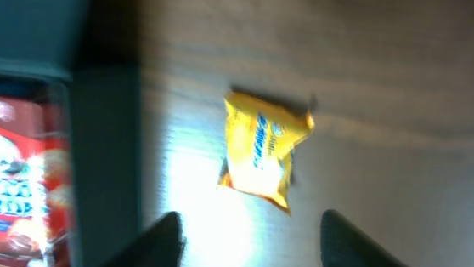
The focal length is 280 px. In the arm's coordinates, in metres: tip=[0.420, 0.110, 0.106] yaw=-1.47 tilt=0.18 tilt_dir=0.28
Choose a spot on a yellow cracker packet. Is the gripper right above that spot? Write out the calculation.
Yellow cracker packet: pixel (265, 131)
Going straight down, the gripper lands at: (252, 151)
Error right in the picture ≈ 0.008 m
Error up in the picture ≈ 0.013 m
Picture right, in the arm's axes = (cos(yaw), sin(yaw)) = (cos(-1.47), sin(-1.47)) = (0.101, -0.995)
Picture up, in the arm's axes = (-sin(yaw), cos(yaw)) = (0.995, 0.101)
Move = error right × picture right + error up × picture up = 0.008 × (0.101, -0.995) + 0.013 × (0.995, 0.101) = (0.014, -0.007) m
Target = tip + move = (0.420, 0.110) + (0.014, -0.007) = (0.434, 0.103) m
Distance to move = √(0.014² + (-0.007)²) = 0.016 m
Lined up (within 0.02 m)? 0.016 < 0.02, so yes
